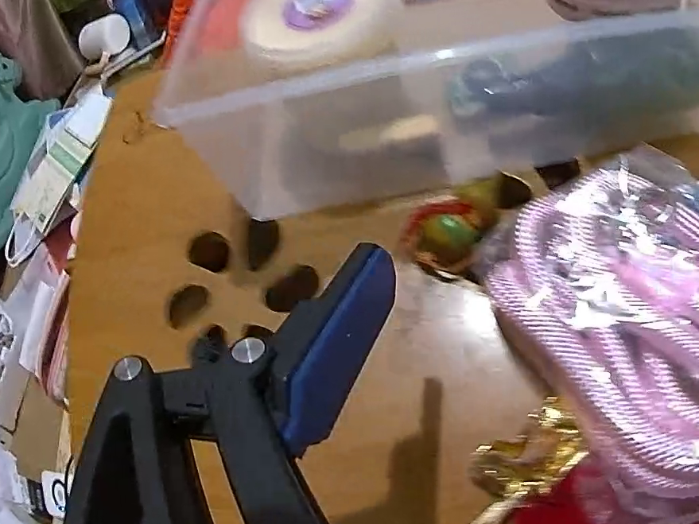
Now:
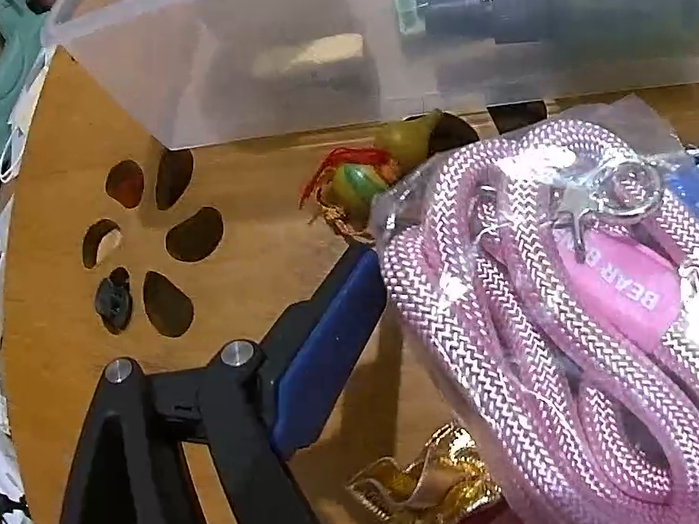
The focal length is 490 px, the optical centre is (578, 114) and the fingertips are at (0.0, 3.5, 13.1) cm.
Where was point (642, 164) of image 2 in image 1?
[664, 197]
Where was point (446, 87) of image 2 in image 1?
[497, 152]
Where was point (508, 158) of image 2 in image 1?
[565, 203]
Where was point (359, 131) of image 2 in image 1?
[432, 193]
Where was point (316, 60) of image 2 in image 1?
[397, 138]
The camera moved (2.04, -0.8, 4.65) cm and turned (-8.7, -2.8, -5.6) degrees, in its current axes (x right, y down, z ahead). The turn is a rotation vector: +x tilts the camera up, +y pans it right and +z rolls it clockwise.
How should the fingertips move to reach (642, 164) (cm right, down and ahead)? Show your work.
Same point in image 1: (664, 197)
Lens distortion: small
With the camera's turn undone = (664, 197) rotated by (8.7, 2.8, 5.6) degrees = (683, 131)
Disparity in x = 683 - 642 = 41 px
Pixels from centre = 683 - 578 = 105 px
Depth = (focal length × move right - pixels from centre × move ahead) / disparity = (490 × 2.04 - 105 × 4.65) / 41 = (999.6 - 488.25) / 41 = 511.35 / 41 = 12.5 cm
Right of the camera = (x - centre x) × depth / focal length = (642 - 578) × 12.5 / 490 = 1.6 cm
Down from the camera = (y - centre y) × depth / focal length = (164 - 114) × 12.5 / 490 = 1.3 cm
From the fingertips = (right, down, depth) - fingertips = (1.6, 1.3, 12.5) - (0.0, 3.5, 13.1) = (1.6, -2.2, -0.6) cm
Between the fingers? no
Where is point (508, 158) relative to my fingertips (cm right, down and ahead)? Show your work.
Same point in image 1: (565, 203)
Lens distortion: small
With the camera's turn undone = (565, 203) rotated by (8.7, 2.8, 5.6) degrees = (584, 127)
Disparity in x = 584 - 508 = 76 px
Pixels from centre = 584 - 578 = 6 px
Depth = (focal length × move right - pixels from centre × move ahead) / disparity = (490 × 2.04 - 6 × 4.65) / 76 = (999.6 - 27.9) / 76 = 971.7 / 76 = 12.8 cm
Right of the camera = (x - centre x) × depth / focal length = (508 - 578) × 12.8 / 490 = -1.8 cm
Down from the camera = (y - centre y) × depth / focal length = (158 - 114) × 12.8 / 490 = 1.1 cm
From the fingertips = (right, down, depth) - fingertips = (-1.8, 1.1, 12.8) - (0.0, 3.5, 13.1) = (-1.8, -2.4, -0.3) cm
Between the fingers? no
